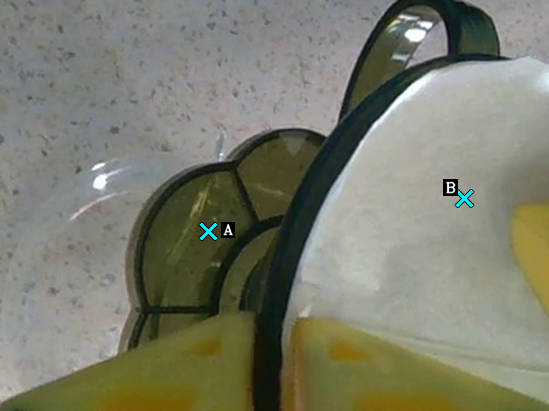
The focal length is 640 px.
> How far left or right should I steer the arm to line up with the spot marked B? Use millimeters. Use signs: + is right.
+37
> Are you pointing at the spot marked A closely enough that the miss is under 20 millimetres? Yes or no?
No
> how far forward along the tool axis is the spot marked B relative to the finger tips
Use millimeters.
37
